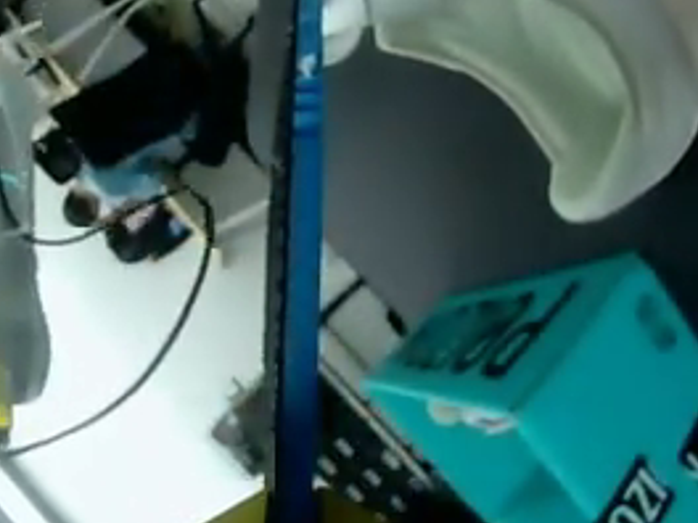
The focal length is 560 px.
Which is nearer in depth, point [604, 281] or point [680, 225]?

point [680, 225]

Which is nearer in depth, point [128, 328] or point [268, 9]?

point [268, 9]

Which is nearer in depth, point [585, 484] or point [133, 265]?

point [585, 484]

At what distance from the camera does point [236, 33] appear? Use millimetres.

2441 mm

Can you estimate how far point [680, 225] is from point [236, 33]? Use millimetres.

2482 mm

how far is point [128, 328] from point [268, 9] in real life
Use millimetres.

2836 mm

